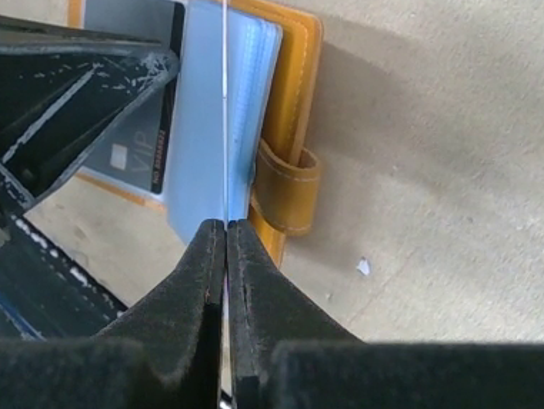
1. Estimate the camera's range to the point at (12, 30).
Looking through the camera, the point at (12, 30) is about 21.2 centimetres away.
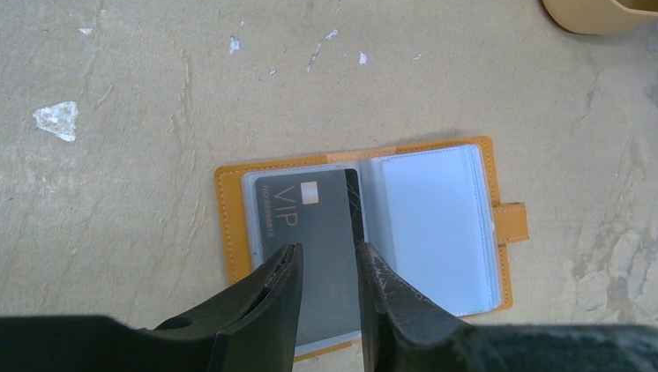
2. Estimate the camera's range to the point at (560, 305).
Looking through the camera, the point at (560, 305) is about 25.8 centimetres away.
